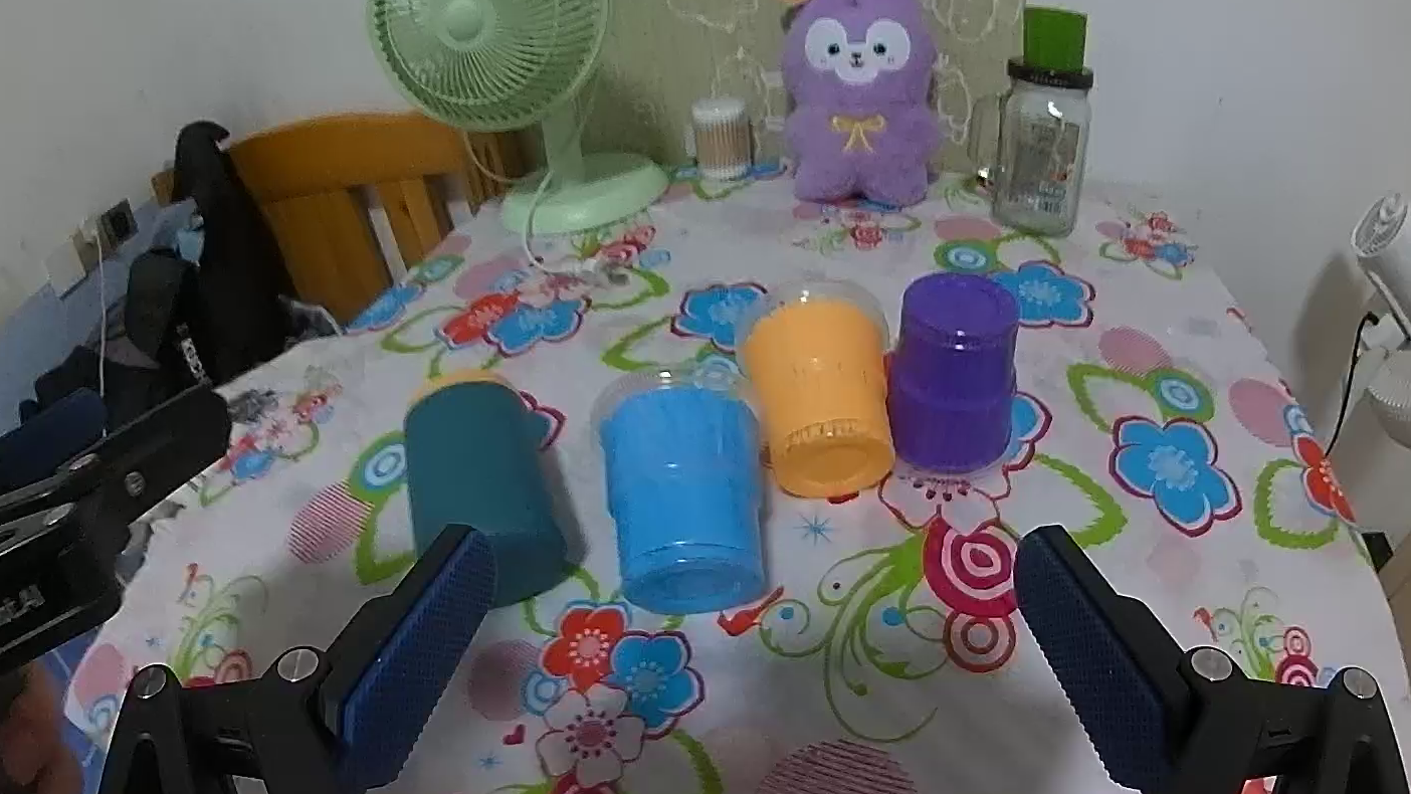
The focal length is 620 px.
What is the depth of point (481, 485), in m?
0.228
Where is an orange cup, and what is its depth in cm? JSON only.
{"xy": [813, 343], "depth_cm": 27.4}
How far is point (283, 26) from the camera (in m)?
0.605
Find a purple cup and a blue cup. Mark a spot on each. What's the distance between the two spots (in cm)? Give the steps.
Purple cup: pixel (953, 379), depth ≈ 25.6 cm
Blue cup: pixel (679, 438), depth ≈ 23.0 cm
Offset across the image ≈ 11.5 cm
Depth offset = 25.6 − 23.0 = 2.6 cm
Straight-line distance = √(offset across the image² + depth offset²) = √(11.5² + 2.6²) = 11.8 cm
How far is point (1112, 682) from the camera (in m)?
0.068
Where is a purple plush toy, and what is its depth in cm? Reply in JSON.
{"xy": [858, 48], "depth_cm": 47.9}
